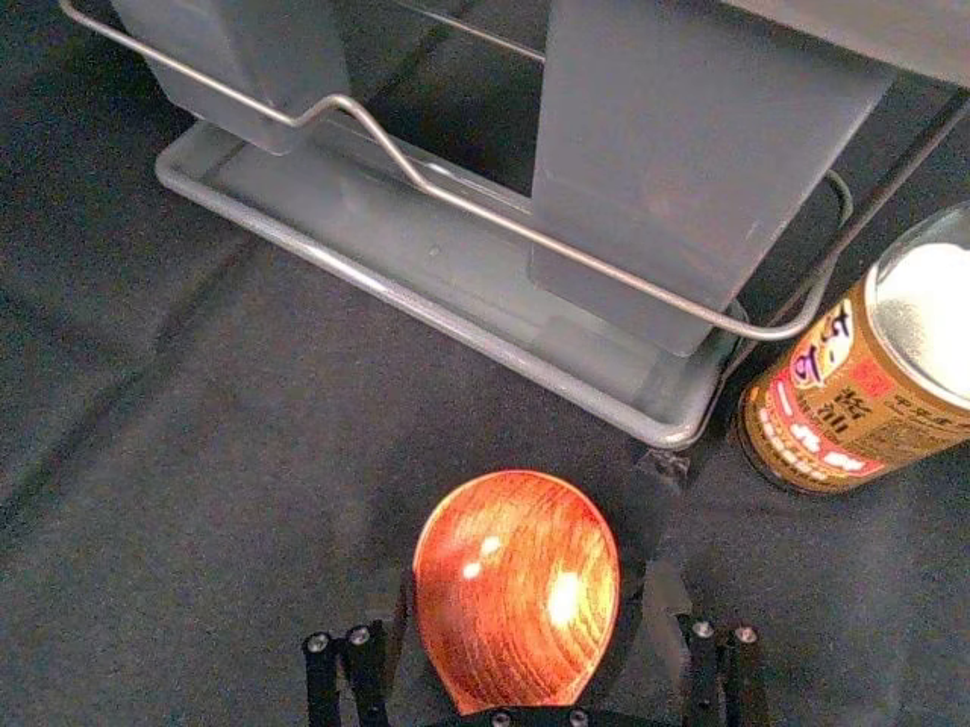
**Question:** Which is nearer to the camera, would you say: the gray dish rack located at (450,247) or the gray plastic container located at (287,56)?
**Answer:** the gray plastic container

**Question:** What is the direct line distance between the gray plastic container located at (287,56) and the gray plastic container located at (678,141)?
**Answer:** around 0.126m

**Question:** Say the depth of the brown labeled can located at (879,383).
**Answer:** around 0.146m

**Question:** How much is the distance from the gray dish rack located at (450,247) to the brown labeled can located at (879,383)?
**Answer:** around 0.158m

